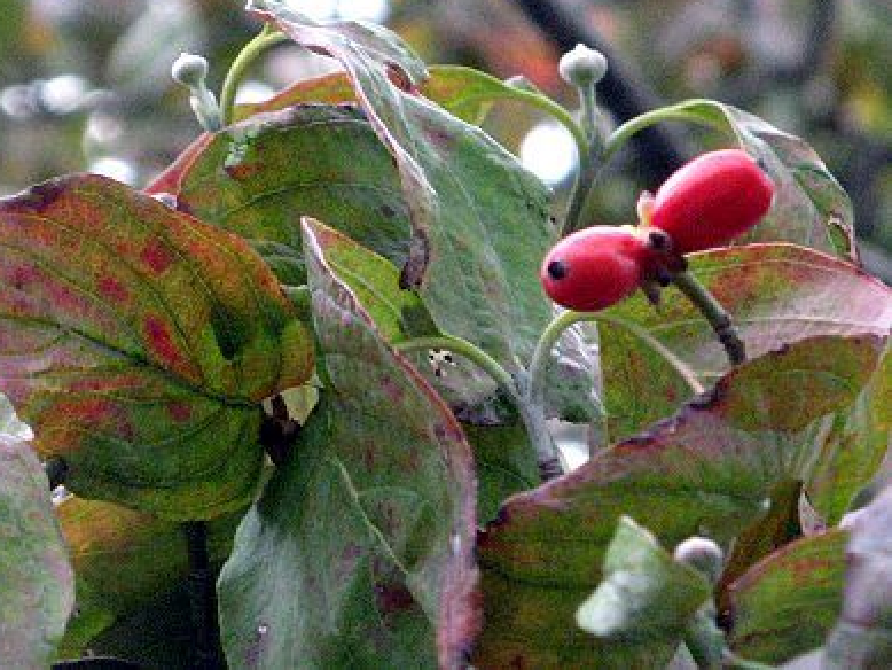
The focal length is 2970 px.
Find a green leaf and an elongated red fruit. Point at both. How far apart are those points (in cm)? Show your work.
Green leaf: pixel (446, 191), depth ≈ 31.9 cm
Elongated red fruit: pixel (711, 200), depth ≈ 29.3 cm
Difference in the image plane ≈ 2.6 cm
Depth difference = 31.9 − 29.3 = 2.6 cm
Straight-line distance = √(difference in the image plane² + depth difference²) = √(2.6² + 2.6²) = 3.7 cm
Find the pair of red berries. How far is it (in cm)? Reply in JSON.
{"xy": [661, 232], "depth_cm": 29.2}
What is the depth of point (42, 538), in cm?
29.4
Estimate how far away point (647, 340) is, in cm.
31.4
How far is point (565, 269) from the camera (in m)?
0.29
